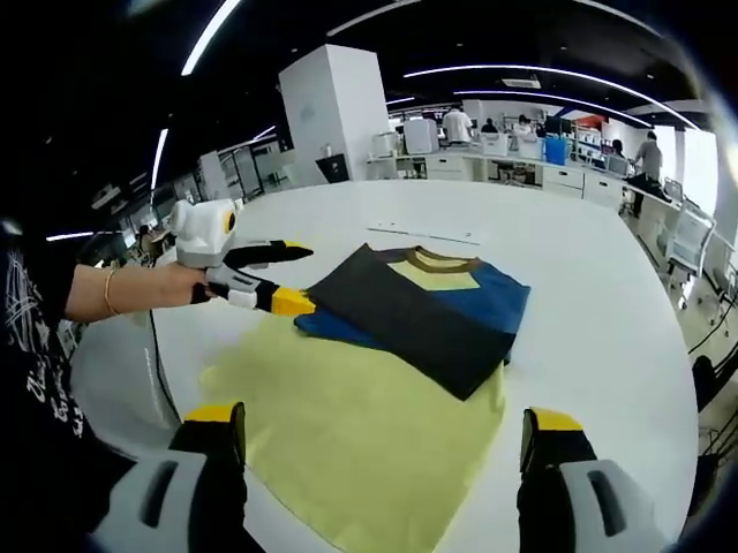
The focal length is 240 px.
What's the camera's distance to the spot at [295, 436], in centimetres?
20.6 centimetres.
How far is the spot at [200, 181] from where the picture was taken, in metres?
4.287 metres.
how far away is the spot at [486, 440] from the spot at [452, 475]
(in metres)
0.043 metres.
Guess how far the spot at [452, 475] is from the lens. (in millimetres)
155 millimetres.
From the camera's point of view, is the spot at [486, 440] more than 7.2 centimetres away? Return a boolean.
True
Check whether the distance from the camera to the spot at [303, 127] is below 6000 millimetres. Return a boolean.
True
